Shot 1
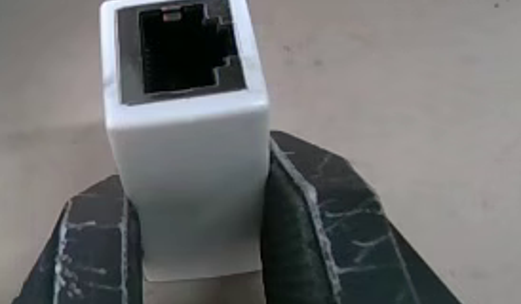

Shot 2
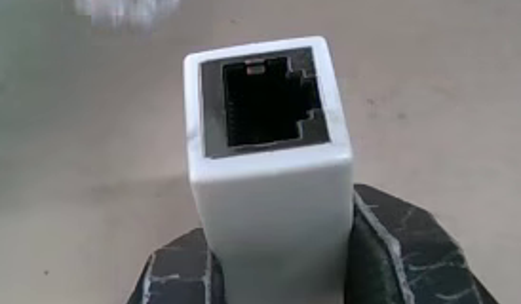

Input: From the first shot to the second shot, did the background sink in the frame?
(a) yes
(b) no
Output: a
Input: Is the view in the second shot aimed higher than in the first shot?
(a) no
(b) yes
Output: b
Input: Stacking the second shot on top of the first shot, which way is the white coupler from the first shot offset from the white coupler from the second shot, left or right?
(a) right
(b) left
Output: b
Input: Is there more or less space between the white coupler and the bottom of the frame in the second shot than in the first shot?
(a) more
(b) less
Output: b
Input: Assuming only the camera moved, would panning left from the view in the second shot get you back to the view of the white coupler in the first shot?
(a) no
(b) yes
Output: a
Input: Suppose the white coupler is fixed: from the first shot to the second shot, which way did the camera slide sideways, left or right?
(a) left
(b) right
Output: a
